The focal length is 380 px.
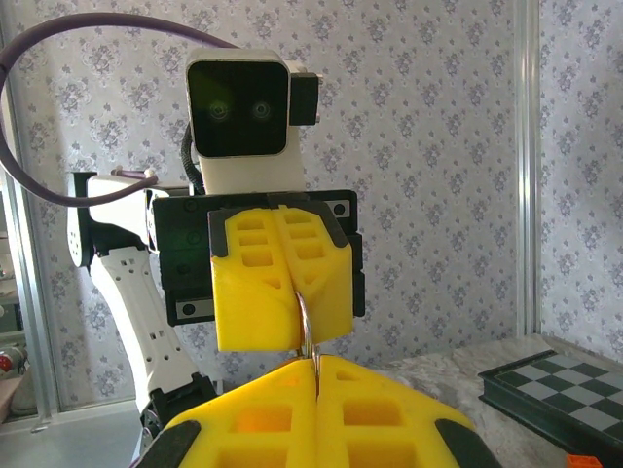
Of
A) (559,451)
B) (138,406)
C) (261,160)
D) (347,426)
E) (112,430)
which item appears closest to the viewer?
(347,426)

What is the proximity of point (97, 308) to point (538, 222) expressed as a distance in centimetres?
95.4

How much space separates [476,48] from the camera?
833 mm

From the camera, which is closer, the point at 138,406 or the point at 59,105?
the point at 138,406

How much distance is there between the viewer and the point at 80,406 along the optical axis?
0.688 metres

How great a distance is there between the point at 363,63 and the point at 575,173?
49.4cm

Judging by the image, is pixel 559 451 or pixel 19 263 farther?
pixel 19 263

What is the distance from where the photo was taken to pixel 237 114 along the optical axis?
0.167m

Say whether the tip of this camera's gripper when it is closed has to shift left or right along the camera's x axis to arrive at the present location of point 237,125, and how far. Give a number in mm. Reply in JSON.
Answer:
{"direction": "left", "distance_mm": 35}

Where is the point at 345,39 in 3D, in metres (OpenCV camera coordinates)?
(0.065, -0.391, 0.758)

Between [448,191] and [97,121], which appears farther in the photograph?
[448,191]

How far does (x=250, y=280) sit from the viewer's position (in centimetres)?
11.7

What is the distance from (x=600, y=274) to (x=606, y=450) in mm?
419

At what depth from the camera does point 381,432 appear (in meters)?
0.060

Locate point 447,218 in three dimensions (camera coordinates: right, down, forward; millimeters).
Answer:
(302, -35, 853)

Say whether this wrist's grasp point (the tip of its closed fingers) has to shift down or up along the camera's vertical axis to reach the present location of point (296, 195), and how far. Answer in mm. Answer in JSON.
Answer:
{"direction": "up", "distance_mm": 54}

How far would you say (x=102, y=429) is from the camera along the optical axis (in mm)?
613

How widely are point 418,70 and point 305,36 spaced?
25.0 centimetres

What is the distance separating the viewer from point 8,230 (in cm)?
61.9

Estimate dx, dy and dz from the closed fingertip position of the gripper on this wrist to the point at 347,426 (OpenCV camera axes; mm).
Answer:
(5, -2, -27)

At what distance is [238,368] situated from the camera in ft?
2.470

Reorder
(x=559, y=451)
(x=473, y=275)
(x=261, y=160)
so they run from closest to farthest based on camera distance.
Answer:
(x=261, y=160) → (x=559, y=451) → (x=473, y=275)

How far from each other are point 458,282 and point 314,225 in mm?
805

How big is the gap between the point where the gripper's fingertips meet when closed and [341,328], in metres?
0.035

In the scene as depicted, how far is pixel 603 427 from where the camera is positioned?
470mm

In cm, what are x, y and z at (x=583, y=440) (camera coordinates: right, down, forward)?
(33.6, 25.5, 46.8)

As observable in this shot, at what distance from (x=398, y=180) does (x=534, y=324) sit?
0.491m
